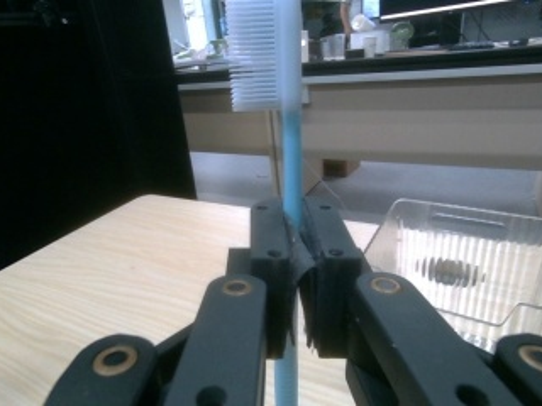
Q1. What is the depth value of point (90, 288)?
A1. about 44 centimetres

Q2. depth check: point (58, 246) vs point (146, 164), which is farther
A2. point (146, 164)

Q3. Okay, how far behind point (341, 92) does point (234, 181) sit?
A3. about 94 centimetres

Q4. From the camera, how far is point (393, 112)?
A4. about 146 centimetres

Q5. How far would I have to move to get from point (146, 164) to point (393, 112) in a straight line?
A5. about 104 centimetres

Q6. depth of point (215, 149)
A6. about 191 centimetres

